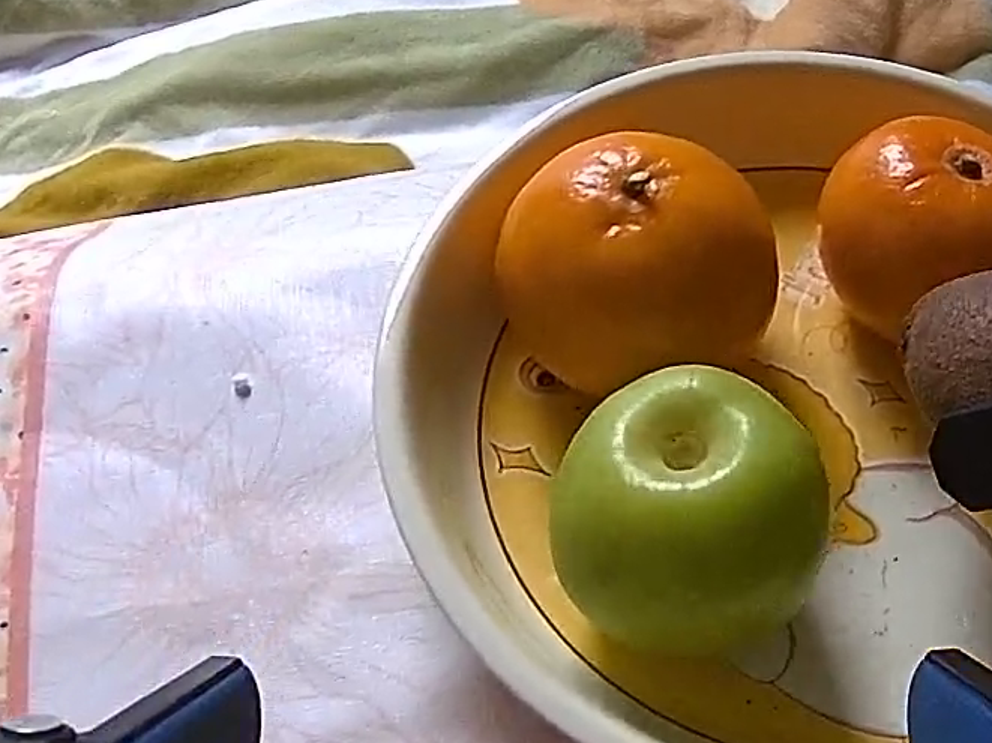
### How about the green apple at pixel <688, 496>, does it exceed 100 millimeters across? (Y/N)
N

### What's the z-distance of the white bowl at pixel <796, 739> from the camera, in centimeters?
21.7 centimeters

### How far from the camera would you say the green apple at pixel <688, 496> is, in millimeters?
194 millimeters

